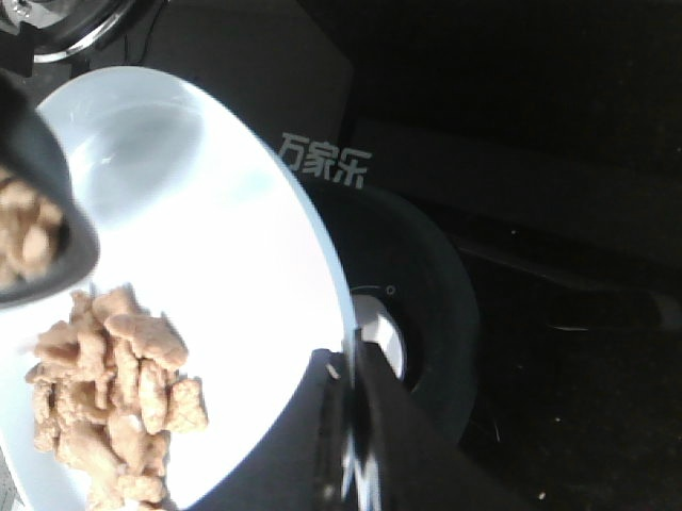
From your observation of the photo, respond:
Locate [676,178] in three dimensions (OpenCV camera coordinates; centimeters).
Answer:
(10.3, -2.0, 16.1)

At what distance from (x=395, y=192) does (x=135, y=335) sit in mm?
104

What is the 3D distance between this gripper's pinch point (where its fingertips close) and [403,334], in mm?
77

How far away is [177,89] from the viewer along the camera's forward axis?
0.436ft

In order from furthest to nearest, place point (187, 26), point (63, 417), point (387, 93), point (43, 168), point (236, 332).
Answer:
point (187, 26)
point (387, 93)
point (63, 417)
point (236, 332)
point (43, 168)

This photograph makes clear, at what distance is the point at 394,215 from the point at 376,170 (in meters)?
0.020

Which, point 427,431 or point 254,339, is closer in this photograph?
point 427,431

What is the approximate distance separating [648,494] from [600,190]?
0.092 metres

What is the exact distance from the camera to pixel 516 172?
0.181 m

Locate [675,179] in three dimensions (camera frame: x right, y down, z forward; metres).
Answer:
(0.102, -0.019, 0.161)

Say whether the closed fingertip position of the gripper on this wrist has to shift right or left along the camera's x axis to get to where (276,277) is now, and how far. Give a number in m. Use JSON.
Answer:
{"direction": "left", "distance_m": 0.019}

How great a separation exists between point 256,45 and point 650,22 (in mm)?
152

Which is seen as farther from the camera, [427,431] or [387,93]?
[387,93]

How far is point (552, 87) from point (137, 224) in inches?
5.75

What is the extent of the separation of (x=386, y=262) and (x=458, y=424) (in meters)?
0.062

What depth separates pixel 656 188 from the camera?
0.163 meters

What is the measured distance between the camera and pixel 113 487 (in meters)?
0.170

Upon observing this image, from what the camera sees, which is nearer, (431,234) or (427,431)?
(427,431)

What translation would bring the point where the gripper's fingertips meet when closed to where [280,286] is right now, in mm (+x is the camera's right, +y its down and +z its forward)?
(-18, -20, 22)

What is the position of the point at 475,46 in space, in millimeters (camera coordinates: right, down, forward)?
(50, -72, 192)

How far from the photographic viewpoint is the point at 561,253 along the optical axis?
172 mm

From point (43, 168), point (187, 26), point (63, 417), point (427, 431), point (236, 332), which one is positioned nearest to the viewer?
point (427, 431)

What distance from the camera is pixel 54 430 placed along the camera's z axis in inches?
7.11

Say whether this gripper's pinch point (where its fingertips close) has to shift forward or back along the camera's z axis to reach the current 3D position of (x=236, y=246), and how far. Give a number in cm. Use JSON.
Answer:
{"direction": "forward", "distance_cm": 3.2}

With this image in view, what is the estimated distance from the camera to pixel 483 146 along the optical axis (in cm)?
18.7

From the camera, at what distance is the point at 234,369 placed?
15.7 cm

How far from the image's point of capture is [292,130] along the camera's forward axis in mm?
220
